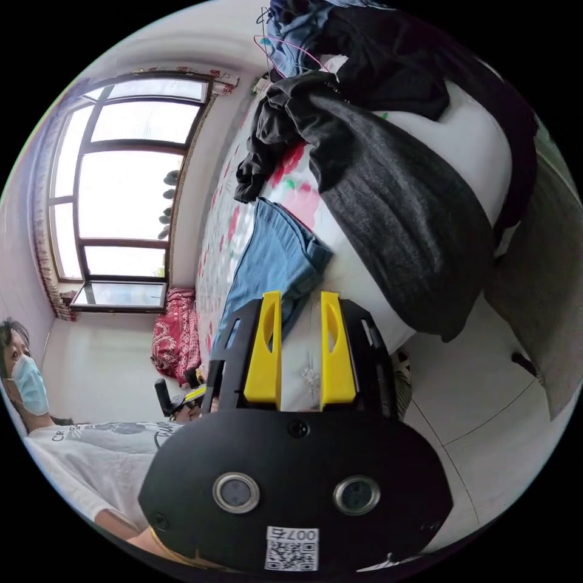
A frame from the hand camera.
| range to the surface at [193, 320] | 187 cm |
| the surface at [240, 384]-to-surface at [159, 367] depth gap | 153 cm |
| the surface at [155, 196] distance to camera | 141 cm |
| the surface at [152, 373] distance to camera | 157 cm |
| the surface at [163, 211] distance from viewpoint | 158 cm |
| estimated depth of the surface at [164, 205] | 154 cm |
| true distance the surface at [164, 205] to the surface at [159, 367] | 196 cm |
